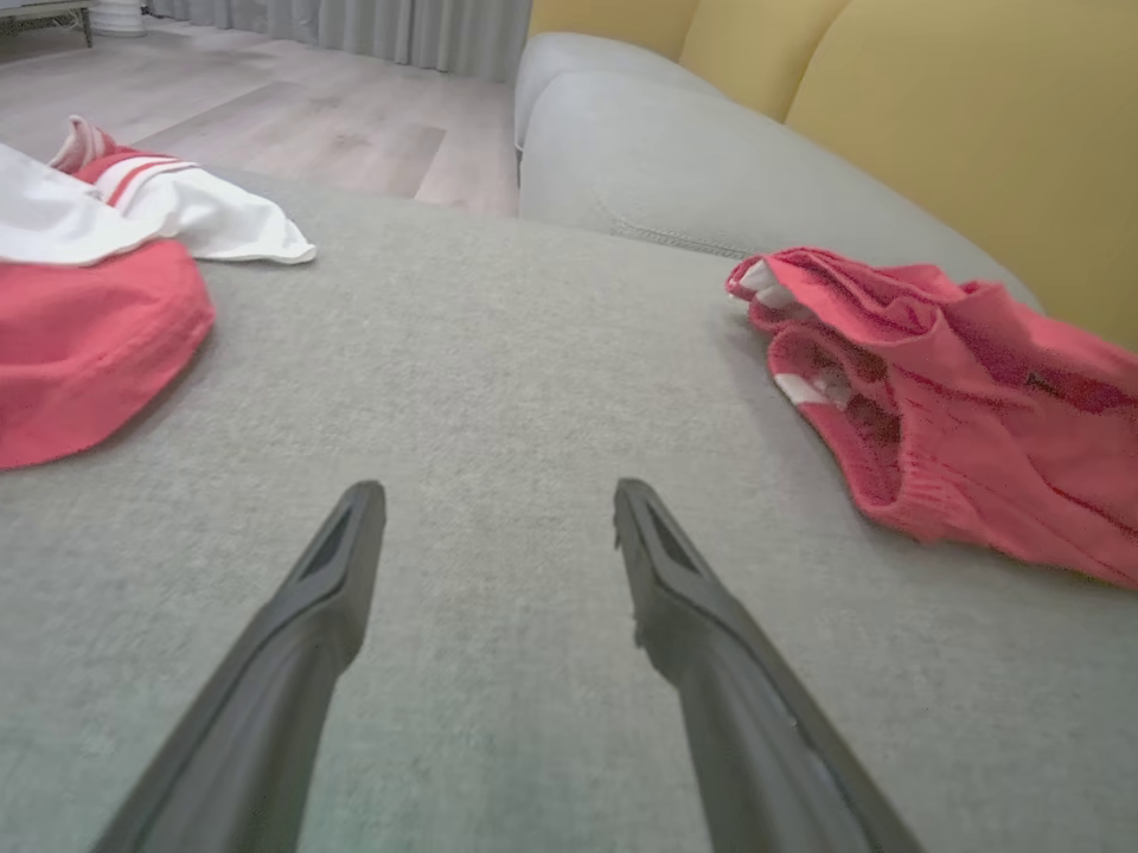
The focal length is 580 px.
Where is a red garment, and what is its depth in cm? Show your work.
Pixel: (1003, 428)
Edges: (965, 541), (1019, 305)
Span in the image = sqrt((1019 - 965)^2 + (541 - 305)^2) = 242 px
True span ≈ 7.9 cm
Distance from the camera = focal length * true span / span in the image = 580 * 7.9 / 242 = 18.9 cm
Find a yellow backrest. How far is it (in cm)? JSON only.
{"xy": [1050, 114], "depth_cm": 70.4}
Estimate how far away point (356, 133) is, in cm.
187.7
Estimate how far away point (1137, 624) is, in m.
0.181
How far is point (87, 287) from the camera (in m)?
0.174
